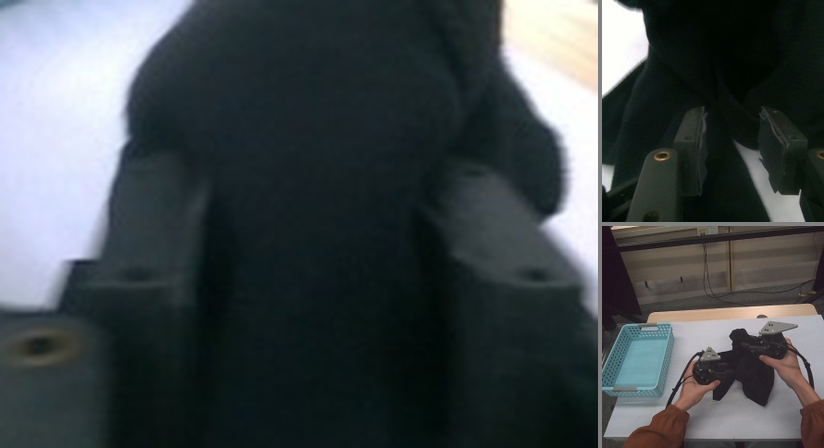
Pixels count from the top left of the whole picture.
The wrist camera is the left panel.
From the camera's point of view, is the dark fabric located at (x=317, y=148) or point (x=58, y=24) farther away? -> Point (x=58, y=24)
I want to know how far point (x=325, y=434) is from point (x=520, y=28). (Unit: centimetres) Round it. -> 38 cm
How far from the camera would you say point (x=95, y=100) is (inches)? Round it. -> 13 in
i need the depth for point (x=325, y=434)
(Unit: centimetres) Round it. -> 9 cm
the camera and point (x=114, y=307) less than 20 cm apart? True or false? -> True
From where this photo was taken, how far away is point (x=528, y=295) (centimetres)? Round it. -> 8 cm
